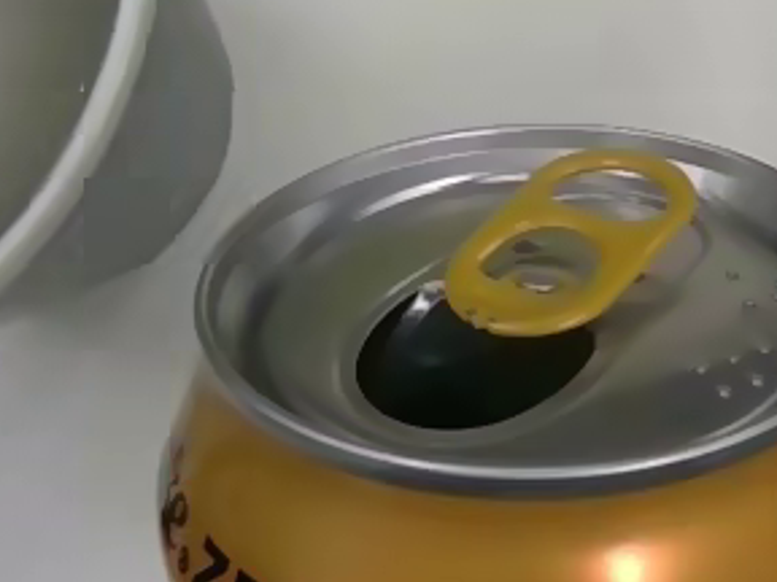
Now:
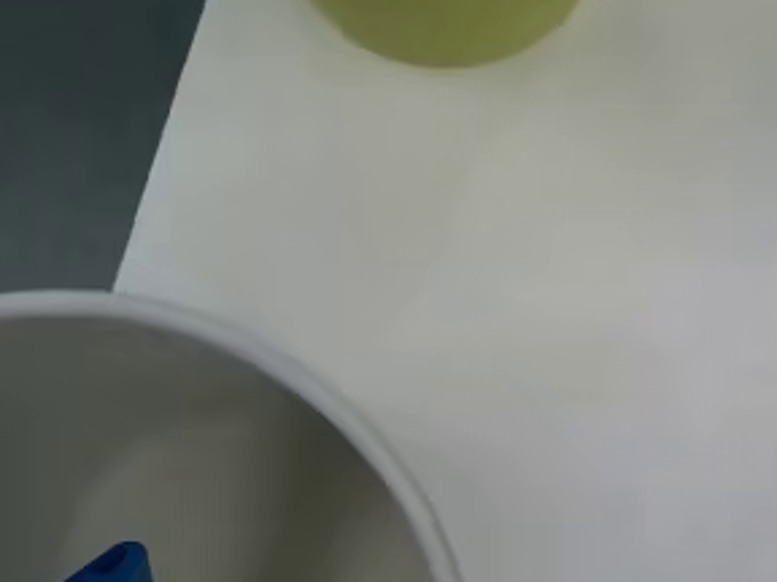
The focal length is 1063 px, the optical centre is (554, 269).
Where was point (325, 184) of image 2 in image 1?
out of view
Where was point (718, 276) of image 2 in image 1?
out of view
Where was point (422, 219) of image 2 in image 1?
out of view
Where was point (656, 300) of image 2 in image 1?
out of view
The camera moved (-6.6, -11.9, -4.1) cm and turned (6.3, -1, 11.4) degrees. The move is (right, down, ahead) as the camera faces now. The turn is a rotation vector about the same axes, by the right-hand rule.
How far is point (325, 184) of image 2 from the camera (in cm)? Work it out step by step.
In image 1: out of view, so can't triangulate
Estimated depth ≈ 50.0 cm
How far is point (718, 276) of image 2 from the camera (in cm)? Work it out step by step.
In image 1: out of view, so can't triangulate
Estimated depth ≈ 51.2 cm
